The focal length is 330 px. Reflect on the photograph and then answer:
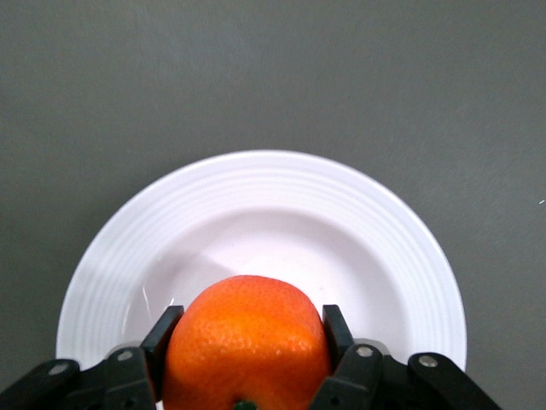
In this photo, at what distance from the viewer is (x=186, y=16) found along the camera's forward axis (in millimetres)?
199

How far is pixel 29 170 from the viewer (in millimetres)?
200

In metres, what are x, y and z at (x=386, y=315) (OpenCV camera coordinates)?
(0.064, 0.061, 0.188)

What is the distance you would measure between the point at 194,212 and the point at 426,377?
12.8 centimetres

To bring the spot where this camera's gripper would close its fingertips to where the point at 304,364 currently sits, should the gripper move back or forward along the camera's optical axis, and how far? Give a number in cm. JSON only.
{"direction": "back", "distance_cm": 4.9}

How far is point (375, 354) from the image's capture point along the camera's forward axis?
110 mm

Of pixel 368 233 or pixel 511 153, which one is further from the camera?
pixel 511 153

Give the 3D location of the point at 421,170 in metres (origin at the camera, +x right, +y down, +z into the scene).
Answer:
(0.093, -0.024, 0.210)

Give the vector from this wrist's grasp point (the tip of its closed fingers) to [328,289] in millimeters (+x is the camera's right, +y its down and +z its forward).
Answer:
(41, -14, 31)

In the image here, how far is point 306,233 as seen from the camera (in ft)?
0.619

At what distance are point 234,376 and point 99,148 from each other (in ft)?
0.527

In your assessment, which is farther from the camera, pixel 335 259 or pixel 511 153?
pixel 511 153

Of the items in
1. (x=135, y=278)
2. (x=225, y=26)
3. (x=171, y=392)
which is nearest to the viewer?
(x=171, y=392)

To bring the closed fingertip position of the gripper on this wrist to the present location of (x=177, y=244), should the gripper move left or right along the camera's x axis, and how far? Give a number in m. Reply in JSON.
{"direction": "left", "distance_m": 0.044}

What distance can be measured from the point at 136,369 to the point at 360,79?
0.632ft

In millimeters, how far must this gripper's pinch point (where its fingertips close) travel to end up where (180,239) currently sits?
64

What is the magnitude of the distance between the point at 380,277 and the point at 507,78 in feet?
0.504

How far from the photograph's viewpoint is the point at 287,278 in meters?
0.194

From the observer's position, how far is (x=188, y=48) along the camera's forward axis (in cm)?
20.0

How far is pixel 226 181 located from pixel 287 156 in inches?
1.37

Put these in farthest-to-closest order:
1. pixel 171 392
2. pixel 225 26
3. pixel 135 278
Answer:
pixel 225 26, pixel 135 278, pixel 171 392

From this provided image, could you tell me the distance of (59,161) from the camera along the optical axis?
200mm

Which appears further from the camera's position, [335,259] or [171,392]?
[335,259]

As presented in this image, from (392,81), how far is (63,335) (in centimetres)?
23.8

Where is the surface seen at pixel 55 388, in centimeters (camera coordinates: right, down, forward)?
(-6.4, 5.2, 9.6)

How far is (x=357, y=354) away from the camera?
0.110 m

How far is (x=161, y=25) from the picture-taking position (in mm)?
199
